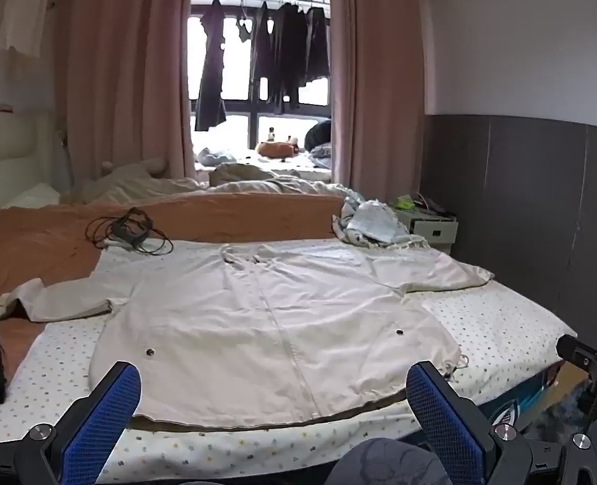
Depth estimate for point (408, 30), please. Roughly 74.5 inches
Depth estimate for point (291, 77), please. Roughly 85.5 inches
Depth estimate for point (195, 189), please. Roughly 60.2 inches
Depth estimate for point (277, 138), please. Roughly 110.9 inches
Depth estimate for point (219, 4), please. Roughly 73.2 inches
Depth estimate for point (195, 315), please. Roughly 24.2 inches
